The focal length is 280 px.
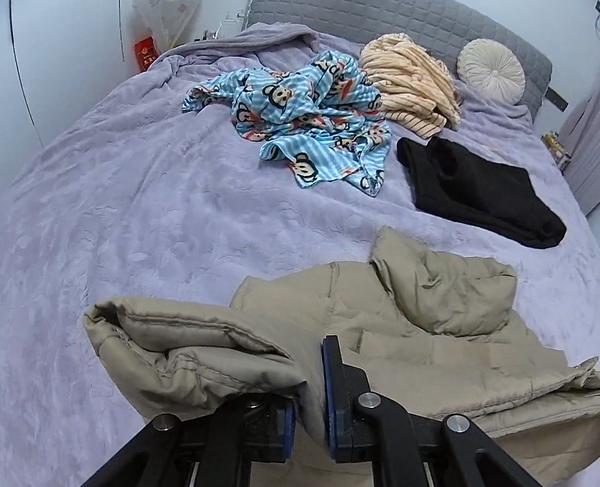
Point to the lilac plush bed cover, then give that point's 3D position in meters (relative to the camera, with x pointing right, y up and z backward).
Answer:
[102,215], at (-0.311, 0.052, -0.369)

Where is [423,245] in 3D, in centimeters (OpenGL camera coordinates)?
(18.5, 0.0, -40.2)

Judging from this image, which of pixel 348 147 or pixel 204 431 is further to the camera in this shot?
pixel 348 147

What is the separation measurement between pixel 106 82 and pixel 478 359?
207.5cm

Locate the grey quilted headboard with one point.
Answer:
(378, 3)

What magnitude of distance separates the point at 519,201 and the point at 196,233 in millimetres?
723

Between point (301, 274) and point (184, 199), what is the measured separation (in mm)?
239

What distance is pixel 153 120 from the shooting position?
1.852ft

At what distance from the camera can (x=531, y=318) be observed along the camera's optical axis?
38.2 cm

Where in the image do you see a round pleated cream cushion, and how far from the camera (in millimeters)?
(491, 70), 923 millimeters

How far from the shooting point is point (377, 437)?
59 mm

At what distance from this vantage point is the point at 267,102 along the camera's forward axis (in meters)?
0.51

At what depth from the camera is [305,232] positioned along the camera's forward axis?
413 mm

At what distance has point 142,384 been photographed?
0.07 m

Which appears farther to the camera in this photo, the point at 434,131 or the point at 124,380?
the point at 434,131

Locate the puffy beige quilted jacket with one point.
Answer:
[429,321]

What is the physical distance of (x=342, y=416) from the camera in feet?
0.23

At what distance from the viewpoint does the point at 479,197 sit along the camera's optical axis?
0.51 metres

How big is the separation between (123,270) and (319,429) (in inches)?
14.25

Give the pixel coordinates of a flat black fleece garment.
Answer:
(480,187)

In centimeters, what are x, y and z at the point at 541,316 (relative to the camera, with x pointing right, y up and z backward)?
(46.1, -12.7, -38.6)

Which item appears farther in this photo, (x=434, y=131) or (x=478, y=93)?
(x=478, y=93)
